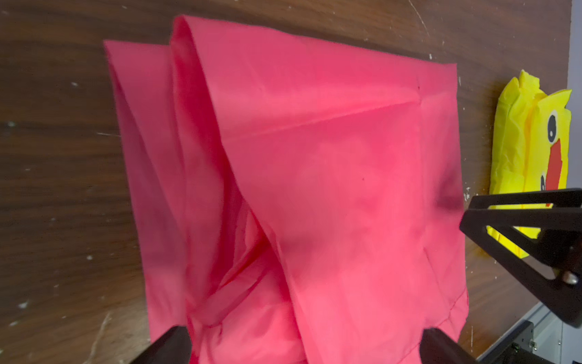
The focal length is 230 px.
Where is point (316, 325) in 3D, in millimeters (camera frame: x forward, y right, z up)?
(136, 16, -82)

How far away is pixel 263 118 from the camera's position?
0.116m

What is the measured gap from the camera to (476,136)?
0.292m

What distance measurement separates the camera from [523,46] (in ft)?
1.122

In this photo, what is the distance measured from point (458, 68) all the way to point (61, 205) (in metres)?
0.366

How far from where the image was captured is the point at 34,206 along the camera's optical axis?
114 mm

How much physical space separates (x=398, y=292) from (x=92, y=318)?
0.192 m

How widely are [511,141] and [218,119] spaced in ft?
1.208

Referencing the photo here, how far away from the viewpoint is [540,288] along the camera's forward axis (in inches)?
5.29

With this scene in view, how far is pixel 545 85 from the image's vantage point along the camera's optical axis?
39.4 cm

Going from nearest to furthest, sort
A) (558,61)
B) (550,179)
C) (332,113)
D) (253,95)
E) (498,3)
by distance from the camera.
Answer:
(253,95)
(332,113)
(498,3)
(550,179)
(558,61)

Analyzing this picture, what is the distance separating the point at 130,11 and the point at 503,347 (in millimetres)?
574

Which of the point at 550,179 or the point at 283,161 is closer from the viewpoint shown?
the point at 283,161

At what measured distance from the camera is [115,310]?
4.95 inches

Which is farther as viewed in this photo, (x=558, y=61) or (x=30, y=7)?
(x=558, y=61)

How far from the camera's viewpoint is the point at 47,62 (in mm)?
117

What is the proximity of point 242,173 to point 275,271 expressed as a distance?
0.055m

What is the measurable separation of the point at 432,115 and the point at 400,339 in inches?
6.73

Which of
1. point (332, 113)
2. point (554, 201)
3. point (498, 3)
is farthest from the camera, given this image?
point (498, 3)

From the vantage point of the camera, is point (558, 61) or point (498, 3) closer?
point (498, 3)

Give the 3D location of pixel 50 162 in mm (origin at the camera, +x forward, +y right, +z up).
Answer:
(116, -111, 8)

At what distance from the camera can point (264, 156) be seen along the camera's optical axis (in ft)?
0.390

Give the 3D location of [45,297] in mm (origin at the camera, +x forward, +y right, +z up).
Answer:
(114, -116, -51)
